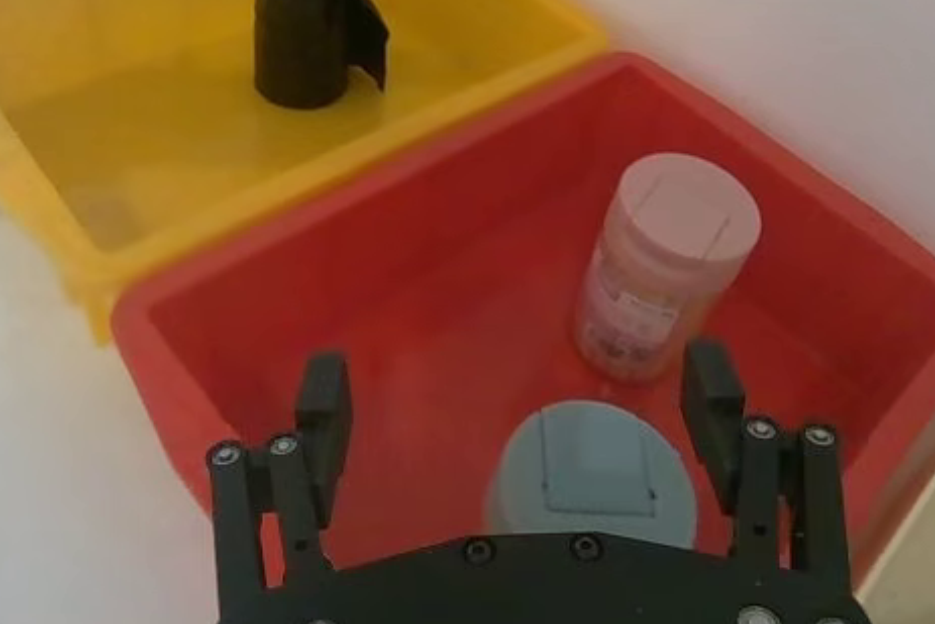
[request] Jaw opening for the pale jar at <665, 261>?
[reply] 0.05 meters
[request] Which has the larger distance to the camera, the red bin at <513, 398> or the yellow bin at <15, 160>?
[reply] the red bin
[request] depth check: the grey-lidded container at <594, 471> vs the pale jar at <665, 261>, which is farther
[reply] the pale jar
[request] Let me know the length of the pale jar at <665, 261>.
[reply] 0.09 meters
